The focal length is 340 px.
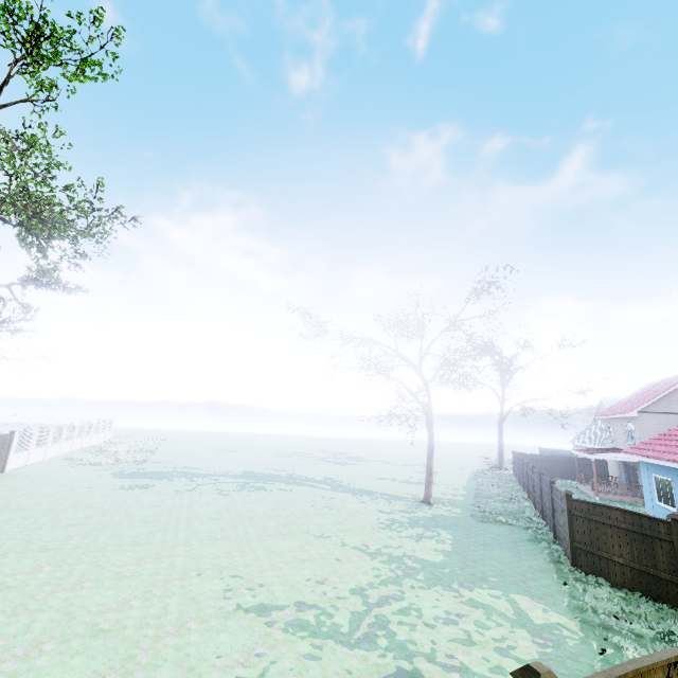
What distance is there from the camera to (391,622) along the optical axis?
26.1ft

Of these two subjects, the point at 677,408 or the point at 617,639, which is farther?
the point at 677,408

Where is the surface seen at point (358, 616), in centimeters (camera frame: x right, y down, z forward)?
(47, 664, 812)

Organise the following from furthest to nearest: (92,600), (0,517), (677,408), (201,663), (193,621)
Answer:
(677,408)
(0,517)
(92,600)
(193,621)
(201,663)

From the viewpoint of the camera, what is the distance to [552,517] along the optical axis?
48.3ft

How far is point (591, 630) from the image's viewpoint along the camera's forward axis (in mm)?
8125

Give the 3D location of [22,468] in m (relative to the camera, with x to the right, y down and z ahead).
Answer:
(-21.38, 8.77, 22.92)

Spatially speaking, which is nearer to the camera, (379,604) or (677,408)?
(379,604)

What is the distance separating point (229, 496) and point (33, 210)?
1240 inches

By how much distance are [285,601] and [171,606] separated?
8.84 feet

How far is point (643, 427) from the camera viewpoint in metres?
24.7

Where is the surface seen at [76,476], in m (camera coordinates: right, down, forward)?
(-16.97, 8.88, 21.94)

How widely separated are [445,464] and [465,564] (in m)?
33.8

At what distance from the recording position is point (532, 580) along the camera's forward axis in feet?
35.1

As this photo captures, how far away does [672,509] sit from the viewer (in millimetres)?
15211

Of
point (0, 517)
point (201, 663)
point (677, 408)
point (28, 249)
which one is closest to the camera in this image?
point (201, 663)

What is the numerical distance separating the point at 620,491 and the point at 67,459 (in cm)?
4320

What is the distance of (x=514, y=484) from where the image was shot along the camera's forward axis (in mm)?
29219

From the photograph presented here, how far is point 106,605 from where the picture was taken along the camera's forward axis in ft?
25.9

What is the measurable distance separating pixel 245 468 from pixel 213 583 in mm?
21520

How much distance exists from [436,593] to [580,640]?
3.26 m

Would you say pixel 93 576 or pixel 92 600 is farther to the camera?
pixel 93 576

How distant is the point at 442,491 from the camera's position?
2522 centimetres
